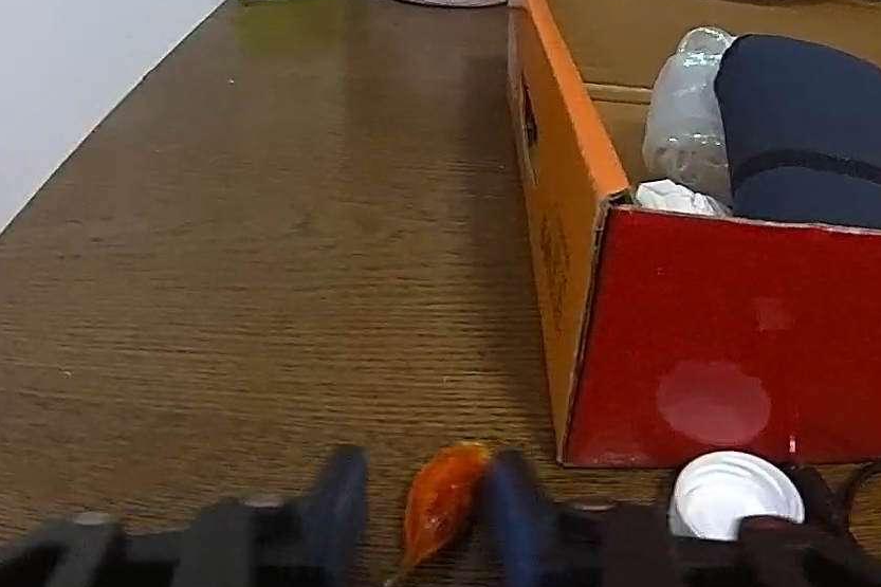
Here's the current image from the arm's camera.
Should the operator aim the camera further right or left to push the navy pouch out of the frame sooner? Left
Would lifting the navy pouch straight up in the picture leave it on the left side of the image? No
